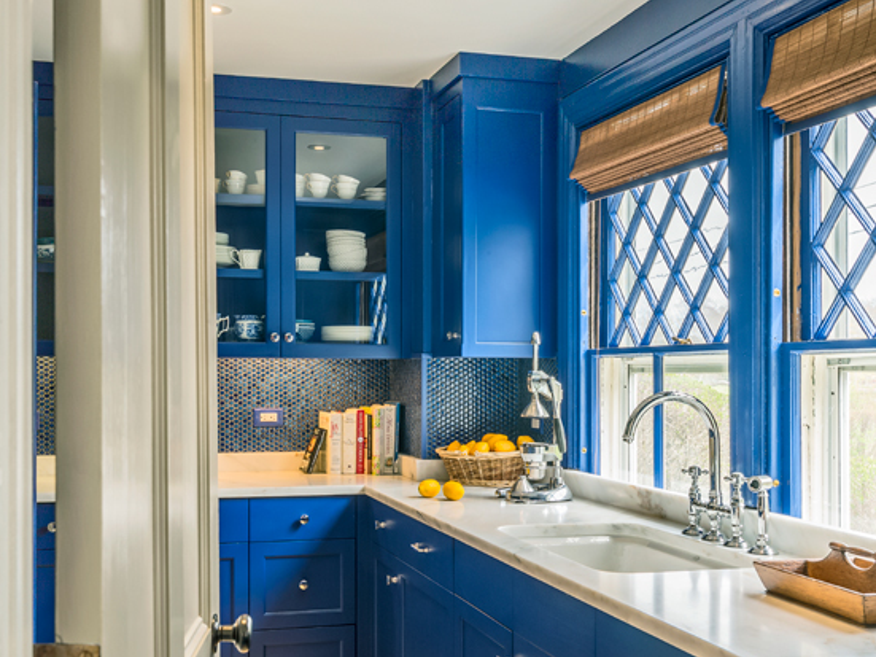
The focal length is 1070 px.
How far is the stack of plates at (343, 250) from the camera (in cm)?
452.3
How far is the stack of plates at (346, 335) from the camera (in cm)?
453.5
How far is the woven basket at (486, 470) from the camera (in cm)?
410.2
